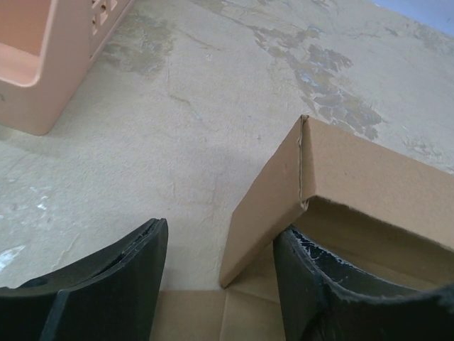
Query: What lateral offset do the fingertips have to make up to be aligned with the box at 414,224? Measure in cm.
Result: Maybe 7.8 cm right.
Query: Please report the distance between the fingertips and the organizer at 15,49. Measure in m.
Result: Roughly 0.191 m.
